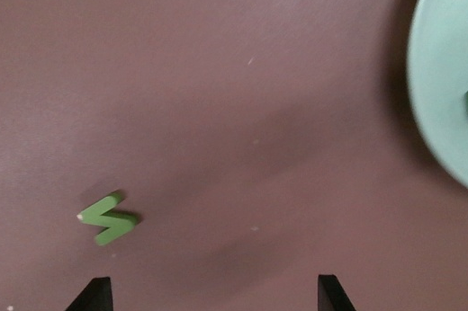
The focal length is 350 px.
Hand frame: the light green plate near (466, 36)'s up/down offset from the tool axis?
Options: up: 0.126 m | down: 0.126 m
up: 0.126 m
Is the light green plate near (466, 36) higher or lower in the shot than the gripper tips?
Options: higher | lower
higher
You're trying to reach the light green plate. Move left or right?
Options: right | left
right
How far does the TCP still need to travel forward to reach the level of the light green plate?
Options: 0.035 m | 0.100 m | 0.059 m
0.059 m
